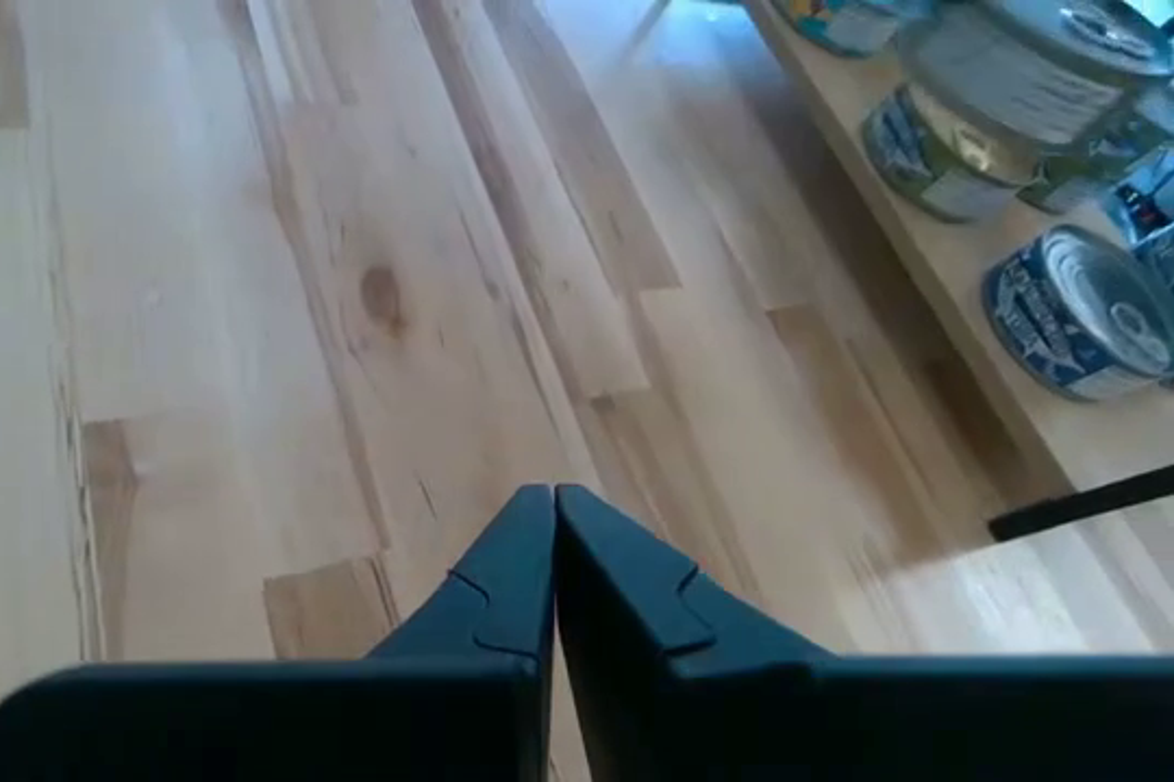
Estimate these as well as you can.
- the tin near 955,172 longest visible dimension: 82mm
